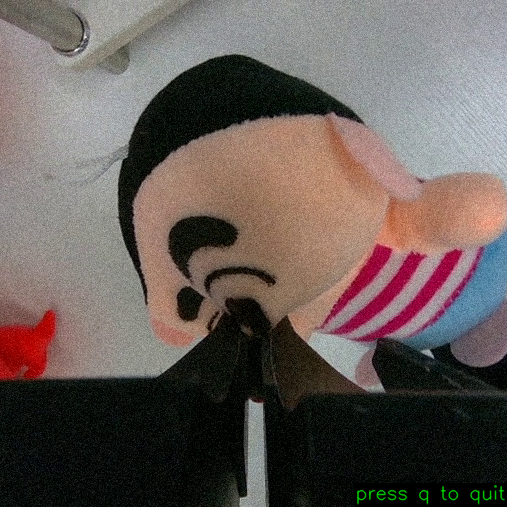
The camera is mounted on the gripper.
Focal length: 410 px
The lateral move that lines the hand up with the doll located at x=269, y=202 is 3 millimeters to the right.
